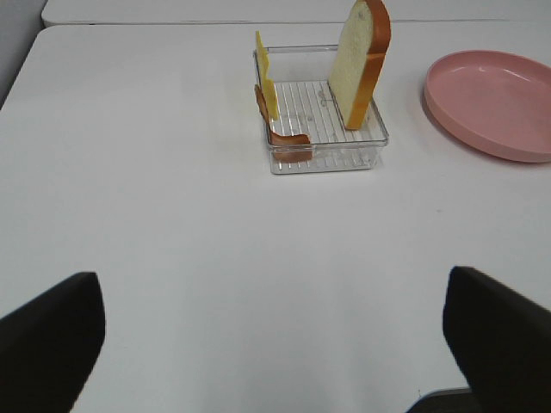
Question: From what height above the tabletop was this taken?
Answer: Roughly 35.5 cm.

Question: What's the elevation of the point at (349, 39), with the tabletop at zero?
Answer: Roughly 8.6 cm.

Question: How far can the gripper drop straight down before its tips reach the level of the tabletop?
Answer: Roughly 24.3 cm.

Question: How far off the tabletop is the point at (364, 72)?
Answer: Roughly 8.4 cm.

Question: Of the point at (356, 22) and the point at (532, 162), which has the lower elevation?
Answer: The point at (532, 162).

